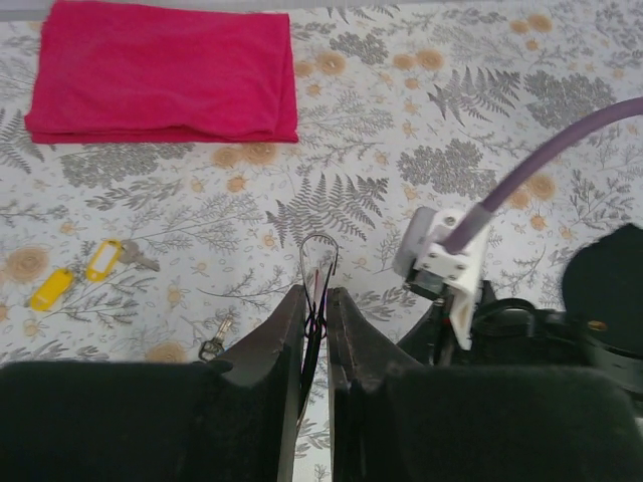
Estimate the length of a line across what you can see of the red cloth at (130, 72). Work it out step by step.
True span ≈ 30.5 cm
Opposite edges: (39, 72), (292, 72)
Apparent span = 292 - 39 = 253 px
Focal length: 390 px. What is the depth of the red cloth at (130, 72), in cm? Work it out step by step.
Depth = focal length × true span / apparent span = 390 × 30.5 / 253 = 47.0 cm
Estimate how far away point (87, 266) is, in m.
0.408
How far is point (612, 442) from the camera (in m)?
0.031
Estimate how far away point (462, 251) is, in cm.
19.5
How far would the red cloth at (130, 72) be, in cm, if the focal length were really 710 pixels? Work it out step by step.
Depth = focal length × true span / apparent span = 710 × 30.5 / 253 = 85.6 cm
